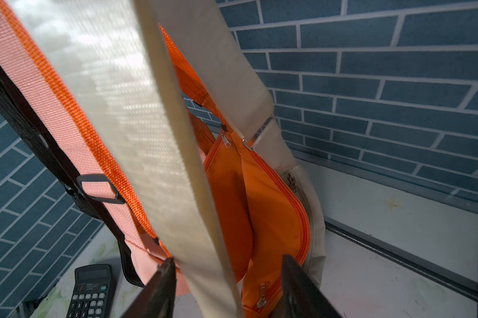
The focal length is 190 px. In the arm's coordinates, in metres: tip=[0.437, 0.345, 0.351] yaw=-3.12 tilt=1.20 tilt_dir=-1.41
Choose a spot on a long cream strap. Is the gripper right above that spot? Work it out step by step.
Long cream strap: at (89, 23)
Where the gripper would land: (273, 303)
Offset right in the picture ≈ -0.004 m
Offset up in the picture ≈ 0.032 m
Picture right, in the arm's axes = (cos(yaw), sin(yaw)) = (cos(-3.12), sin(-3.12)) = (-1.000, -0.022)
Picture up, in the arm's axes = (-sin(yaw), cos(yaw)) = (0.022, -1.000)
Move = offset right × picture right + offset up × picture up = -0.004 × (-1.000, -0.022) + 0.032 × (0.022, -1.000) = (0.005, -0.032) m
New position = tip + move = (0.437, 0.345) + (0.005, -0.032) = (0.442, 0.313) m
Distance to move = √(0.005² + (-0.032)²) = 0.032 m
Lined up (within 0.02 m)? 0.032 ≥ 0.02, so no
